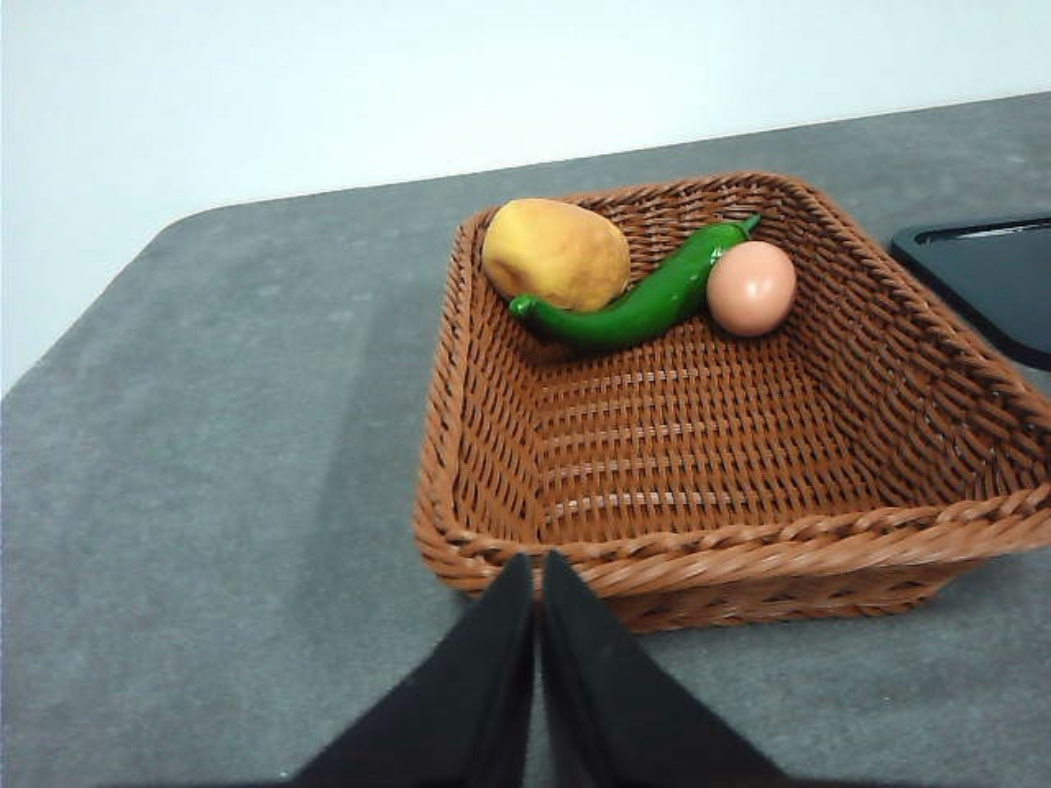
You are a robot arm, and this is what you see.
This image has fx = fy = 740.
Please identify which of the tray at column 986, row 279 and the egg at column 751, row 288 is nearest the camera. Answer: The egg.
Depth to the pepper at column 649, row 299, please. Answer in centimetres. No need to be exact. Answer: 38 centimetres.
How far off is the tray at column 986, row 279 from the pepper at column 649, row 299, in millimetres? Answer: 197 millimetres.
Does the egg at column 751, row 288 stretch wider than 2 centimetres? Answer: Yes.
